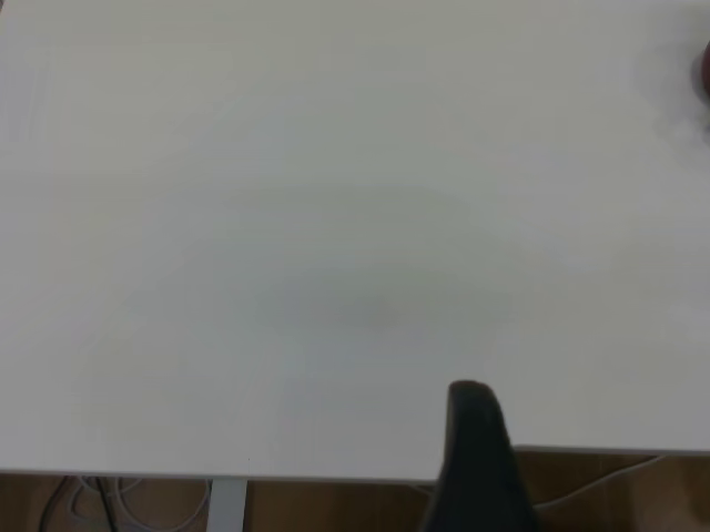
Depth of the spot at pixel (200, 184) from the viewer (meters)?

0.539 meters.

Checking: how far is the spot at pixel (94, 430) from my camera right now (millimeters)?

461 millimeters.

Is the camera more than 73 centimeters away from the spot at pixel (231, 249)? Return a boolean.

False

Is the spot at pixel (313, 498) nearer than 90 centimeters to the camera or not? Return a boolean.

False

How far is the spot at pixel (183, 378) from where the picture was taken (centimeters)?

47.5 centimeters.

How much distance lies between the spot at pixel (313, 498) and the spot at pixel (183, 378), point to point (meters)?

0.912 meters.

